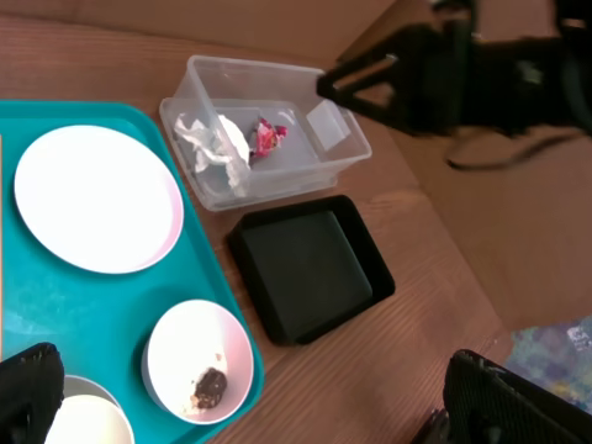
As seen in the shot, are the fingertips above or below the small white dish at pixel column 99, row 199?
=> below
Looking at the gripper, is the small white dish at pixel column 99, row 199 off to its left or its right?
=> left
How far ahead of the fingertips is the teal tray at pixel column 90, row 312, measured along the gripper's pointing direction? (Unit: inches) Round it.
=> 10 inches
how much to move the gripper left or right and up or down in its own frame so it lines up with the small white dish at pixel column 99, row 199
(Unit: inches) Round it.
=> 7 inches left, then 4 inches down
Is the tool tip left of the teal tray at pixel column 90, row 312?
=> no
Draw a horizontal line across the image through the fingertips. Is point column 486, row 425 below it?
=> yes
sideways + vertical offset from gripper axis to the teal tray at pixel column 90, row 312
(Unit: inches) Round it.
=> 7 inches left, then 7 inches down
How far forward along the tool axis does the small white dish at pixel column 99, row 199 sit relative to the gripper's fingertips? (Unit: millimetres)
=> 352 millimetres
